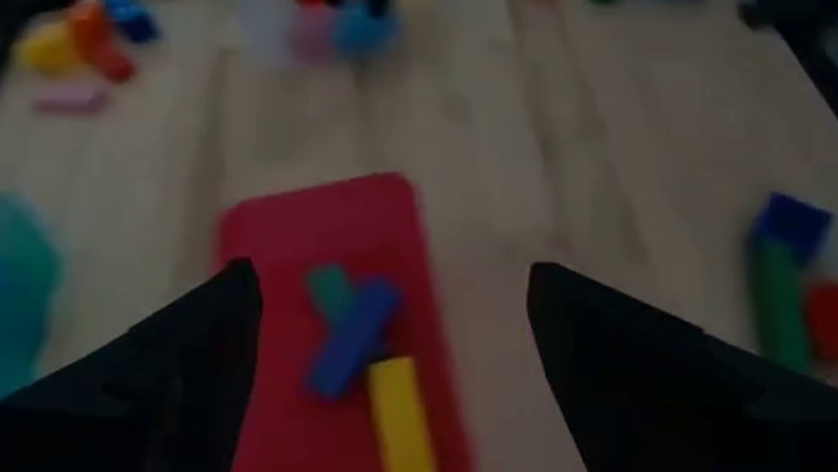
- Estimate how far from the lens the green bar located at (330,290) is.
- 36.9 centimeters
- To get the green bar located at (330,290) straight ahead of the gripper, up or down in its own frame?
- down
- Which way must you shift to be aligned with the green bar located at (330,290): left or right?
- left
